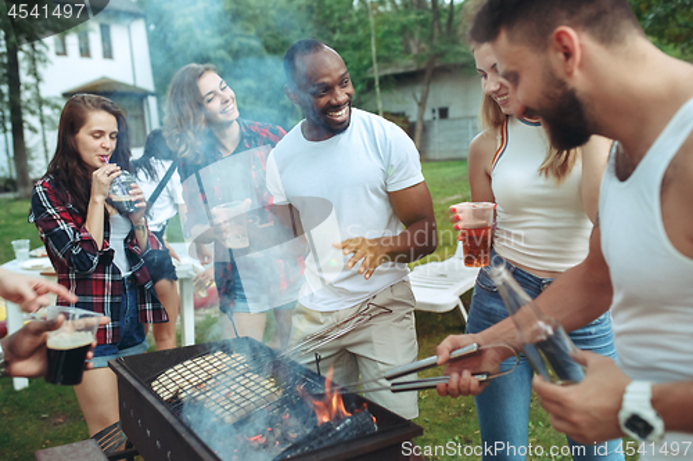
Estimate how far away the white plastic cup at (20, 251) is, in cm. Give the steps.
Opposite edges: (20, 239), (20, 261)
Physical size ≈ 20.8 cm
Size in pixels = 261 - 239 = 22 px
Focal length ≈ 500 px
Depth = focal length * physical size / size in pixels = 500 * 20.8 / 22 = 472.7 cm
